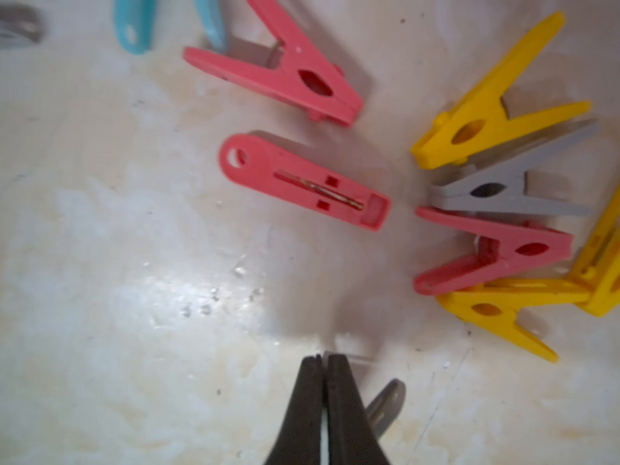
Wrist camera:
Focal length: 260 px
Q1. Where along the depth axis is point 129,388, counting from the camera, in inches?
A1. 4.8

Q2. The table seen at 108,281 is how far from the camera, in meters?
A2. 0.110

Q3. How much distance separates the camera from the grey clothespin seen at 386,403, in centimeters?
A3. 11.5

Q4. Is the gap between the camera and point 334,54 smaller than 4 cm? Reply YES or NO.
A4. NO

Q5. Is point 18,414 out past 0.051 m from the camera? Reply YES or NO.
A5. YES

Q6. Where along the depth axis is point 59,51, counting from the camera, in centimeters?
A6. 9.1

